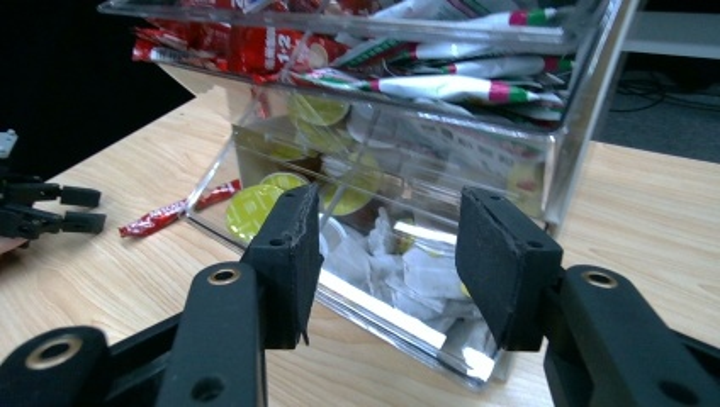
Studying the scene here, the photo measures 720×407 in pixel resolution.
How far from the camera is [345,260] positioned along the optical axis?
0.843 feet

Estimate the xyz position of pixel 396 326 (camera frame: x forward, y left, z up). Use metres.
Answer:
(0.218, -0.022, -0.073)

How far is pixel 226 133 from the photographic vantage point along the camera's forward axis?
0.571 metres

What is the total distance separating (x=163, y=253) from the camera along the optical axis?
0.395m

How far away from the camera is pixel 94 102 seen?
103.4 cm

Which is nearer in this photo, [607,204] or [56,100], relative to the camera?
[607,204]

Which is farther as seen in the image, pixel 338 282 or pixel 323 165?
pixel 323 165

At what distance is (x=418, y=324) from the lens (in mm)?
224

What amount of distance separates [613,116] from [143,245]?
182.7 cm

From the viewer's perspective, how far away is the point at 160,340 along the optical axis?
0.213ft

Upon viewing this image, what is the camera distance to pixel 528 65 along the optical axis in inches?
5.82

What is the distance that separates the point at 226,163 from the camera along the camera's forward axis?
0.318 m

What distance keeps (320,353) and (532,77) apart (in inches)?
9.46

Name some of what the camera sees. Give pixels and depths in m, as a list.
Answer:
- packets (425, 268): 0.239 m
- sachet (160, 217): 0.423 m

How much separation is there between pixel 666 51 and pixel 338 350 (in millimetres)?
1797

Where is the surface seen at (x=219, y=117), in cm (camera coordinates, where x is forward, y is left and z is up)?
(61.4, 23.2, 14.2)

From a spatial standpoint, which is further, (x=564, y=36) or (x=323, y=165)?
(x=323, y=165)

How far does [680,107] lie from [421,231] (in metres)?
1.901
